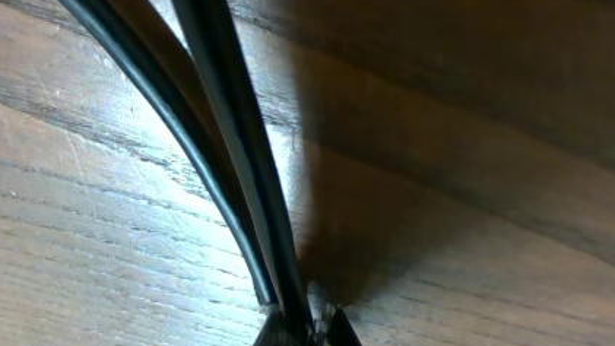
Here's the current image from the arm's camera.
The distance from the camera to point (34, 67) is 0.070 m.
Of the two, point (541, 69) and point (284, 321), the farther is point (284, 321).
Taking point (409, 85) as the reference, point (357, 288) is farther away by 0.027 m.
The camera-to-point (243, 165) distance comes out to 0.072 m.
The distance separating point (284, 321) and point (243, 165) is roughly 0.036 m.
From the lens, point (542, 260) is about 0.082 m away.
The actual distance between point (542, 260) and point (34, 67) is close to 0.088 m.
